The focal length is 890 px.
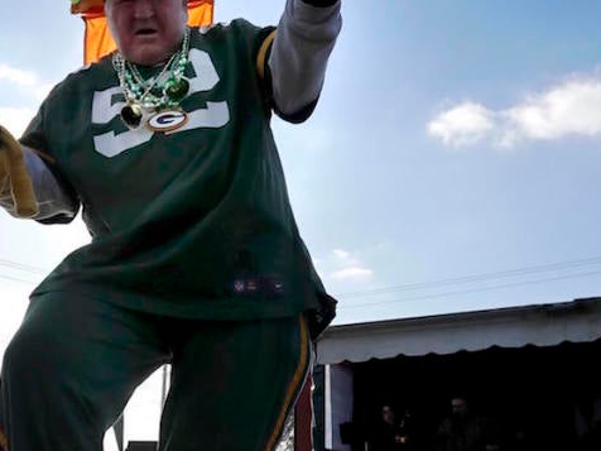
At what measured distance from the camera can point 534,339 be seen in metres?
9.07

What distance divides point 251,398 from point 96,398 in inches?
11.3

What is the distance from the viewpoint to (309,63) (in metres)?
1.78

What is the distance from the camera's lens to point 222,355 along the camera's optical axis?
1669 millimetres

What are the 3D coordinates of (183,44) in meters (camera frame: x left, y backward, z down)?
(0.26, -1.96, -0.40)

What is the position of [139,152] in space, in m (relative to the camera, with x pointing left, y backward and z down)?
(0.33, -1.81, -0.15)

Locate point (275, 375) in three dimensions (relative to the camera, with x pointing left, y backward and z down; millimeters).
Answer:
(50, -1710, 282)

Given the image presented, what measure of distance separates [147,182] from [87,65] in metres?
0.49

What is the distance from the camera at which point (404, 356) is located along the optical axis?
10763 mm

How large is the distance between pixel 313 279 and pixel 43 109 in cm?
75

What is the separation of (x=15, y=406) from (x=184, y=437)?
0.31 m

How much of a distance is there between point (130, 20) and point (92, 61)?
0.33 m

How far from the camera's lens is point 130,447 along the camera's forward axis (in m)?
5.83

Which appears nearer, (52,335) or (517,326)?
(52,335)

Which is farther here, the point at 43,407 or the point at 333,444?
the point at 333,444

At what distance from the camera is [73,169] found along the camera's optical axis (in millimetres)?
1886

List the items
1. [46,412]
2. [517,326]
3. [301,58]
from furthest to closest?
[517,326] → [301,58] → [46,412]

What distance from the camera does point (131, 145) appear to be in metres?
1.83

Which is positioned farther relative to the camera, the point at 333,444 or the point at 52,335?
the point at 333,444

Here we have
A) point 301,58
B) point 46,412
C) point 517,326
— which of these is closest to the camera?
point 46,412

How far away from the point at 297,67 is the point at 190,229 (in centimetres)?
39

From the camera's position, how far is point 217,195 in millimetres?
1752

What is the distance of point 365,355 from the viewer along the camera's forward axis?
397 inches
